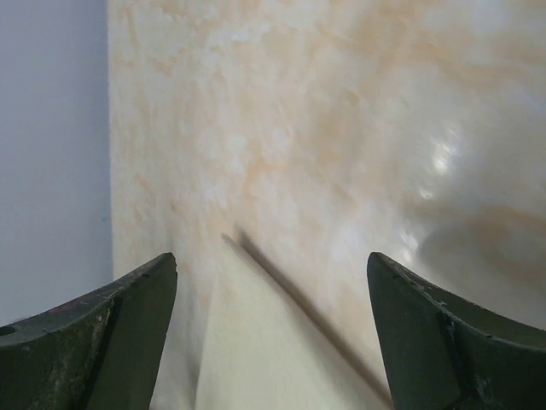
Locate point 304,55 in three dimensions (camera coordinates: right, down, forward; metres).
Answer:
(0.016, -0.077, 0.190)

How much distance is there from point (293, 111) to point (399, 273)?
0.388 feet

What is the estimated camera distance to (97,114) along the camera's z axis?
553mm

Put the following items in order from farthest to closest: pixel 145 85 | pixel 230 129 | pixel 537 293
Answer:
pixel 145 85, pixel 230 129, pixel 537 293

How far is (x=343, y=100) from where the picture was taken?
0.173 metres

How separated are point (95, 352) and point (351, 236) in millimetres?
128

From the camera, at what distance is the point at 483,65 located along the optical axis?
0.399ft

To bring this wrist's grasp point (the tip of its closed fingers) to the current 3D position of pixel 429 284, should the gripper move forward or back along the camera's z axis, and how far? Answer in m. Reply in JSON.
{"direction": "back", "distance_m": 0.042}

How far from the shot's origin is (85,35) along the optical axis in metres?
0.498

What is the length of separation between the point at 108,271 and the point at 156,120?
430 millimetres

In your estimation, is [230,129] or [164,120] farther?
[164,120]

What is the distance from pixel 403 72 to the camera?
14.6 cm

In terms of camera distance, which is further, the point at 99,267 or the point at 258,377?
the point at 99,267

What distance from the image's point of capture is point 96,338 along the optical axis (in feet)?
0.270

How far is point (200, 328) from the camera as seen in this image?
1.179 ft

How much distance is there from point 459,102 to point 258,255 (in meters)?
0.163

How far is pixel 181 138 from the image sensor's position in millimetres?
332

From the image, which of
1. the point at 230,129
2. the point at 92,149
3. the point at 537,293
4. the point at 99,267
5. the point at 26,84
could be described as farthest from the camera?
the point at 99,267

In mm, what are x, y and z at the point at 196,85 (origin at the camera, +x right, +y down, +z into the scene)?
(-60, -94, 294)

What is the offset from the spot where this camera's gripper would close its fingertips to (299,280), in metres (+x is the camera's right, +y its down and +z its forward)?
(0.016, 0.024, 0.072)

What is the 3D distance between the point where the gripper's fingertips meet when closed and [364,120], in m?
0.074

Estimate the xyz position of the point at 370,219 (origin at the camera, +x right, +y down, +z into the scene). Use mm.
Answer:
(45, 7, 170)

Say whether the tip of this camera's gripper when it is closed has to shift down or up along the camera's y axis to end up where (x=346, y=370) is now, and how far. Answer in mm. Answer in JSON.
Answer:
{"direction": "down", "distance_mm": 68}

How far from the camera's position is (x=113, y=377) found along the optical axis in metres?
0.090

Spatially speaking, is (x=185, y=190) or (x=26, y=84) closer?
(x=185, y=190)

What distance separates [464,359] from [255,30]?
0.208 metres

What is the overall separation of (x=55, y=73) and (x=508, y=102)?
0.556 metres
